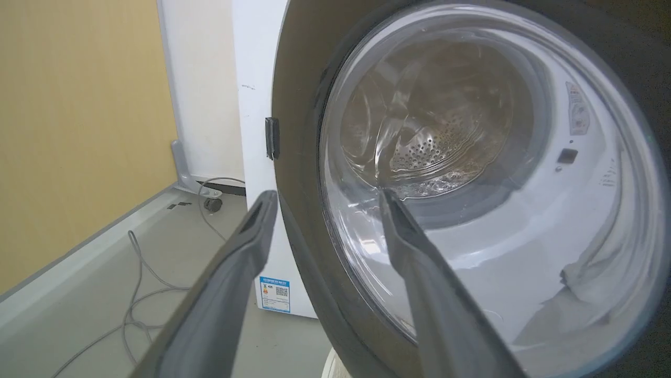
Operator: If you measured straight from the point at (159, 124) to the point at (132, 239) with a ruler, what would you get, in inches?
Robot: ~16.1 in
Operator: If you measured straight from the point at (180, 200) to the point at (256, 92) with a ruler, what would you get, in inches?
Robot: ~35.3 in
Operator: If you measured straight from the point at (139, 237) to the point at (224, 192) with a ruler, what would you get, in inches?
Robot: ~13.5 in
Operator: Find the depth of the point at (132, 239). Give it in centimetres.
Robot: Close to 85.0 cm.
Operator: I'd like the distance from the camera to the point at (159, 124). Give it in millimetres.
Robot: I'd estimate 912 mm.
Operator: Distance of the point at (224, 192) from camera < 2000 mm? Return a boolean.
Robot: True
